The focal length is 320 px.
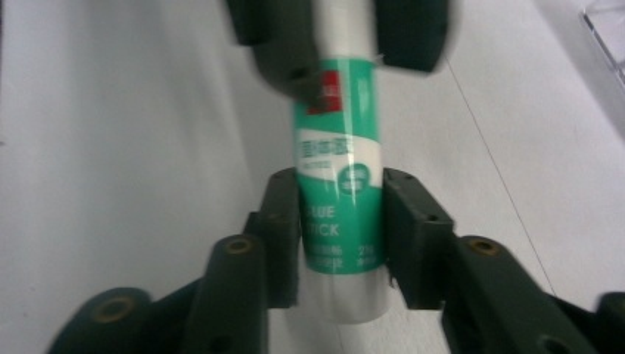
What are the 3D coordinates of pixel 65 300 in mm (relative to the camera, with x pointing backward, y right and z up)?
(-108, -83, -42)

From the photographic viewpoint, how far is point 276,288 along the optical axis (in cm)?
7.1

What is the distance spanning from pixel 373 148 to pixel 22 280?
0.124m

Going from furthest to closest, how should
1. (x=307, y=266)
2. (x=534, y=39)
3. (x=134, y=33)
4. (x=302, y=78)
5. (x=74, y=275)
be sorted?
(x=534, y=39)
(x=134, y=33)
(x=74, y=275)
(x=307, y=266)
(x=302, y=78)

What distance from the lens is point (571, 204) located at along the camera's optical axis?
0.489ft

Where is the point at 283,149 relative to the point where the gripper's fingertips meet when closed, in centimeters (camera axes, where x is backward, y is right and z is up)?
(-2.5, -2.1, 1.8)

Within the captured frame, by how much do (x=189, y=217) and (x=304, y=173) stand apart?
0.065 meters

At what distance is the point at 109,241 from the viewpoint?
11.6 cm

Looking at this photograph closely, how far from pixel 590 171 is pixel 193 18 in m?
0.207

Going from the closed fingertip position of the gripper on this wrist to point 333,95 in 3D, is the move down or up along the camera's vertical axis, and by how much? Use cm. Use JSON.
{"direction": "up", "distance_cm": 2.5}

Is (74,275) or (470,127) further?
(470,127)

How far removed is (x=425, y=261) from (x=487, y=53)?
0.151 meters

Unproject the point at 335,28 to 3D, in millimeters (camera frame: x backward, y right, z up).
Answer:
(-71, 5, 33)

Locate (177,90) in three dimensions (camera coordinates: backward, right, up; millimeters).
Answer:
(-138, -58, 37)

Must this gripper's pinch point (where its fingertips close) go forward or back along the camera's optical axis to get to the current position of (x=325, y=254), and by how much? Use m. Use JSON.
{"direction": "back", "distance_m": 0.034}

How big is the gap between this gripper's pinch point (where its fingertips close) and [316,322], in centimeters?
4.8

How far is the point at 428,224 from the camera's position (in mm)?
67

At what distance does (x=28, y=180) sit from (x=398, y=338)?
0.150 meters

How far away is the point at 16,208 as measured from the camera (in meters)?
0.114

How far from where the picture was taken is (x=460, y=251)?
64 millimetres

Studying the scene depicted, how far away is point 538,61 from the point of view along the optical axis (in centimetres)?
17.6

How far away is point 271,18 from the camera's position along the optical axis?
0.210 ft

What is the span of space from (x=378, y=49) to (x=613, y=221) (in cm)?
14.6

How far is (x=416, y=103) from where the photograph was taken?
155 millimetres

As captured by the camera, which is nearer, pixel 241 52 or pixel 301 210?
pixel 301 210

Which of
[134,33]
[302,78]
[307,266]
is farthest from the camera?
[134,33]

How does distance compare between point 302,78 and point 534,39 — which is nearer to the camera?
point 302,78
